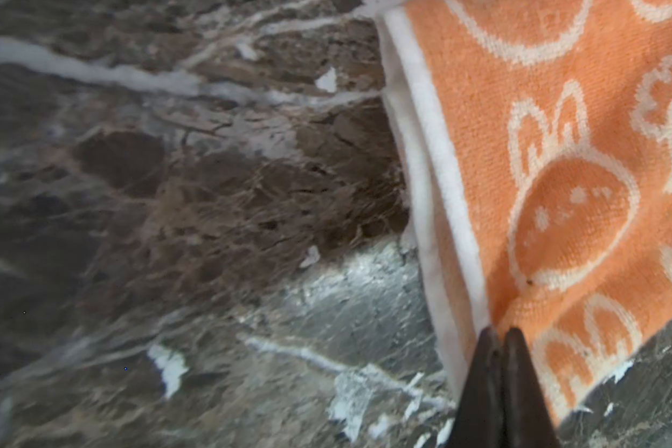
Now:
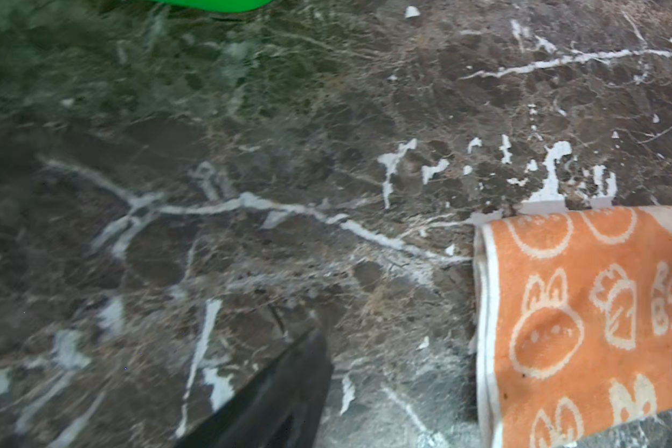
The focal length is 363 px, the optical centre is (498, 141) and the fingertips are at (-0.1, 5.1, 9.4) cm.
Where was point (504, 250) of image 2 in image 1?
[445, 55]
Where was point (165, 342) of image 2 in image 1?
out of view
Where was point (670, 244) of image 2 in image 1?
out of view
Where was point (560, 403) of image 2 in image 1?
[588, 306]
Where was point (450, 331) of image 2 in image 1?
[359, 228]
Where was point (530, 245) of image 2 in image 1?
[506, 37]
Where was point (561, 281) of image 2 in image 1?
[576, 104]
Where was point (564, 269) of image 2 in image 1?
[580, 80]
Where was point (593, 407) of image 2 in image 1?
[645, 294]
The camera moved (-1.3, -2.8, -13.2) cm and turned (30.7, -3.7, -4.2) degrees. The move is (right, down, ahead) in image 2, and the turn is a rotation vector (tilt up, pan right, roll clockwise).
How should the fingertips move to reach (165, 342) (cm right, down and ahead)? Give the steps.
Match in image 1: out of view, so can't triangulate
Depth: about 17.5 cm
Right of the camera: about -16.1 cm
Down from the camera: about 9.1 cm
From the fingertips = (right, down, depth) - fingertips = (-16.1, 9.1, 17.5) - (-0.1, 5.1, 9.4) = (-16.0, 4.0, 8.1) cm
Is that point where the fingertips would close? no
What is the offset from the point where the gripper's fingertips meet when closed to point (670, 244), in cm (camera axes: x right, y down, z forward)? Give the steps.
Match in image 1: out of view, so can't triangulate
Depth: about 27.7 cm
Right of the camera: about 13.2 cm
Down from the camera: about 7.4 cm
From the fingertips = (right, down, depth) - fingertips = (13.2, 7.4, 27.7) - (-0.1, 5.1, 9.4) = (13.3, 2.3, 18.3) cm
Is that point where the fingertips would close? no
